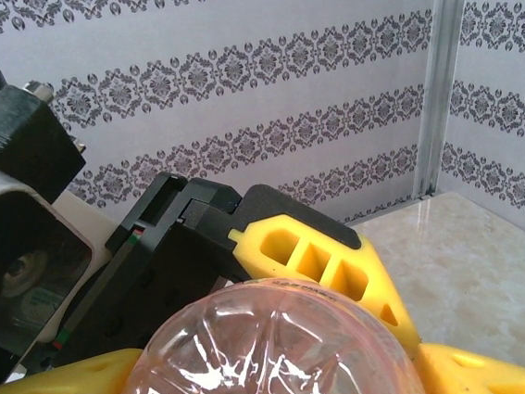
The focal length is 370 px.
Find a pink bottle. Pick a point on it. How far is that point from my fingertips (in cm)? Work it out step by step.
Where the fingertips would meet: at (279, 364), depth: about 9.3 cm
Pink bottle: at (269, 362), depth: about 8.1 cm
Forward = object depth - fingertip depth = 8.1 - 9.3 = -1.2 cm
Right of the fingertips: about -0.2 cm
Down from the fingertips: about -0.5 cm
Distance = sqrt(forward^2 + right^2 + down^2) = sqrt((-1.2)^2 + (-0.2)^2 + (-0.5)^2) = 1.3 cm
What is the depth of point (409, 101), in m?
0.756
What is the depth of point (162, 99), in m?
0.563
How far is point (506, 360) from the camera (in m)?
0.482
